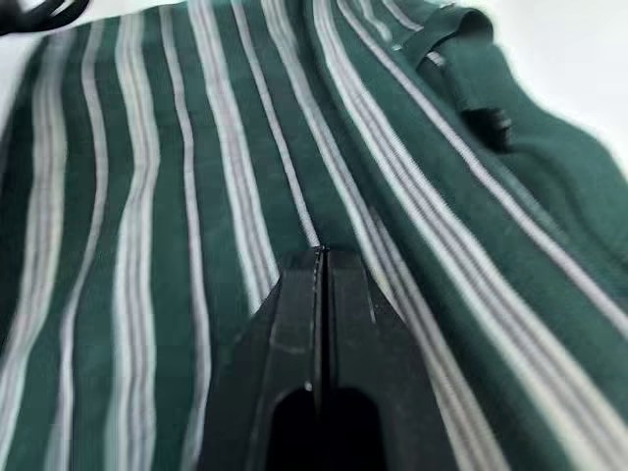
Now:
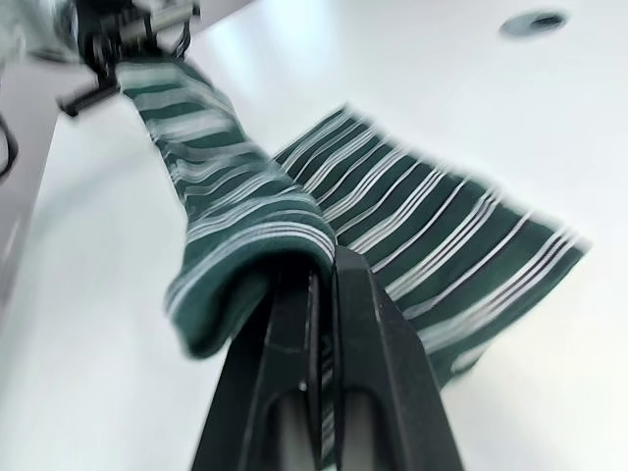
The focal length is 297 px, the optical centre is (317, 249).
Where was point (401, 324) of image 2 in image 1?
on the gripper
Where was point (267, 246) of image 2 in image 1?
moved
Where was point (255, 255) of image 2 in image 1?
moved
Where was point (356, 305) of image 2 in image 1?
on the gripper
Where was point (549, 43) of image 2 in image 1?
out of view
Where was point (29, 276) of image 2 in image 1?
out of view
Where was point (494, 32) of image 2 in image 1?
out of view
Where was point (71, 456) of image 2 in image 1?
out of view
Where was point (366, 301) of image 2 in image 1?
on the gripper
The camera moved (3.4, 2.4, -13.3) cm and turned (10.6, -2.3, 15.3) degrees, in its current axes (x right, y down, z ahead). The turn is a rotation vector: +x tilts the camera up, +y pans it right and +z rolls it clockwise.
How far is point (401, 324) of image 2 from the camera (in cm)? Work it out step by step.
Same point in image 1: it moves with the camera, so can't triangulate
Depth ≈ 6.3 cm
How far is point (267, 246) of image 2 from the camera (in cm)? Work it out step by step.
Same point in image 1: it moved, so can't triangulate
Depth ≈ 7.0 cm
